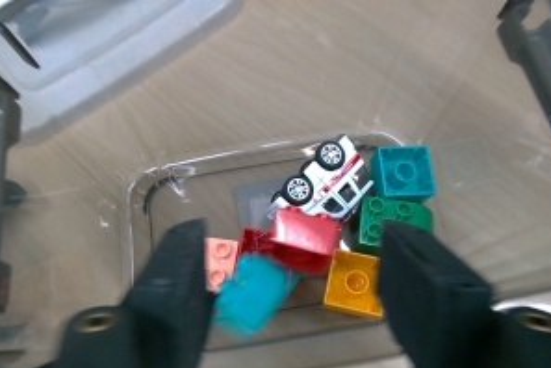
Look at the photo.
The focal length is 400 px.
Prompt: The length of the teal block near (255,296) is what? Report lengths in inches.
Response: About 1.8 inches

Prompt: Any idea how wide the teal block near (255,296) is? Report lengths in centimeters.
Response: About 3.1 centimeters

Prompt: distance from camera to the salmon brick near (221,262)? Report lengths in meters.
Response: About 0.231 meters

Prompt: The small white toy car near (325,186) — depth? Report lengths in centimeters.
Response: About 22.5 centimeters

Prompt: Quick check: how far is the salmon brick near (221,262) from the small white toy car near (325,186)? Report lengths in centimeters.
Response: About 7.3 centimeters

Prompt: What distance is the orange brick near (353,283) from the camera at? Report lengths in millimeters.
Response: About 223 millimeters

